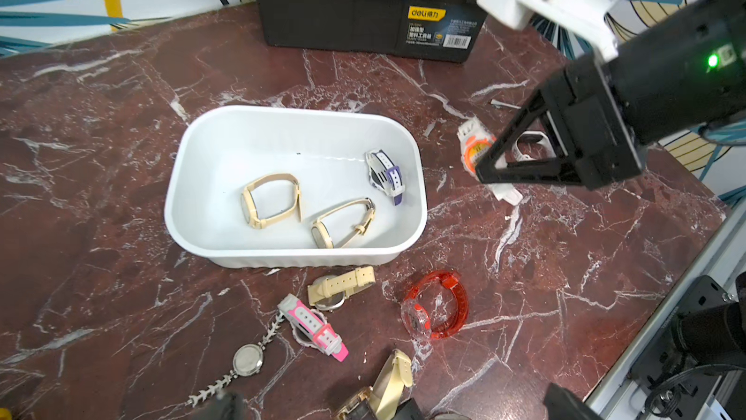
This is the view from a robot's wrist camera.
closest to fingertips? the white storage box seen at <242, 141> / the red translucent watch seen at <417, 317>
red translucent watch
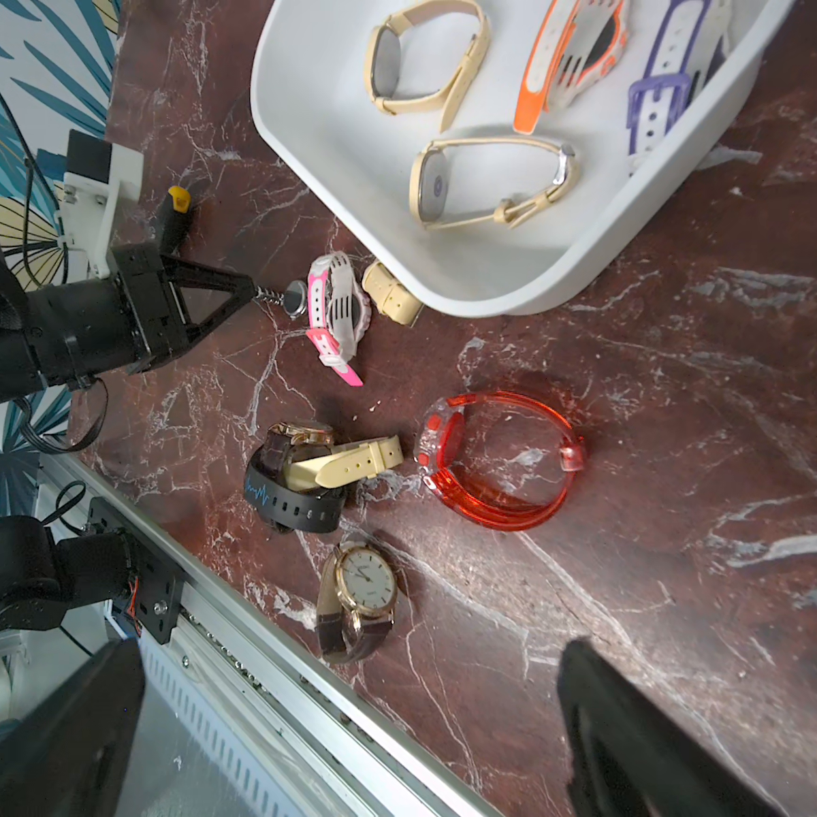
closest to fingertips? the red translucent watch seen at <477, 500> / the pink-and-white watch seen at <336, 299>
red translucent watch
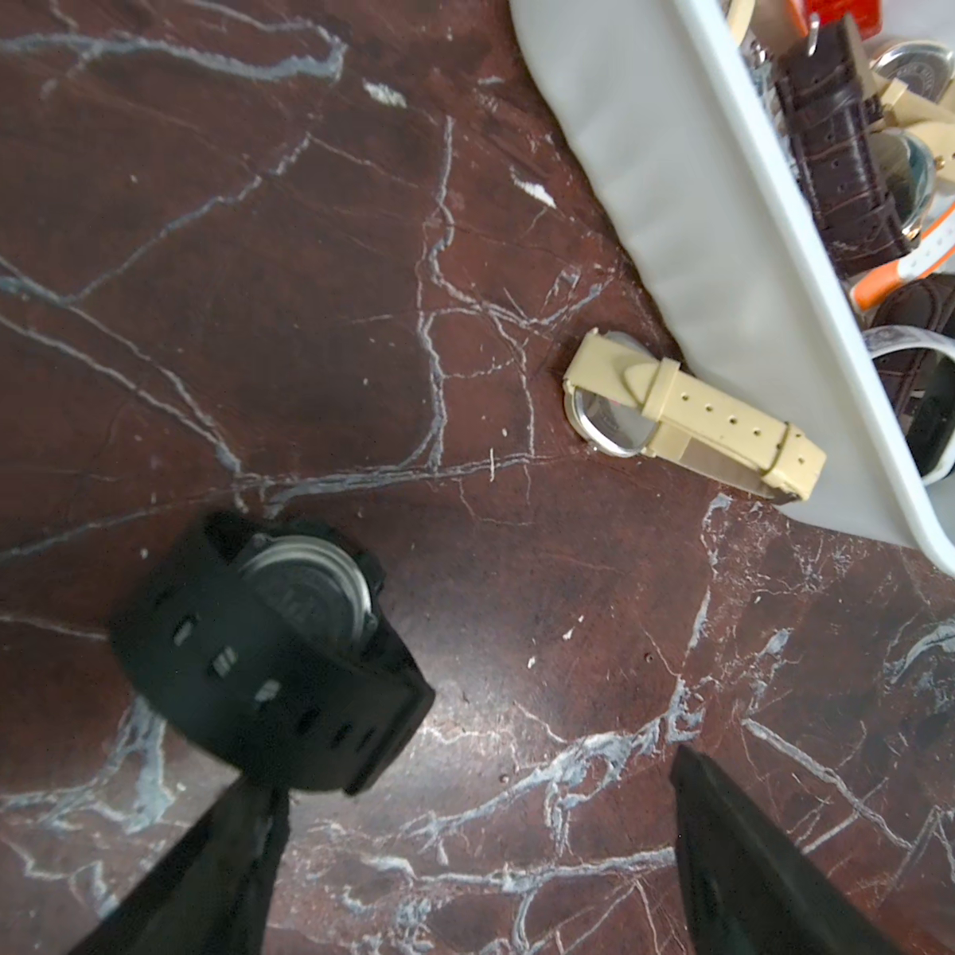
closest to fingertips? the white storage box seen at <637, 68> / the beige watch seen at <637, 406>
beige watch
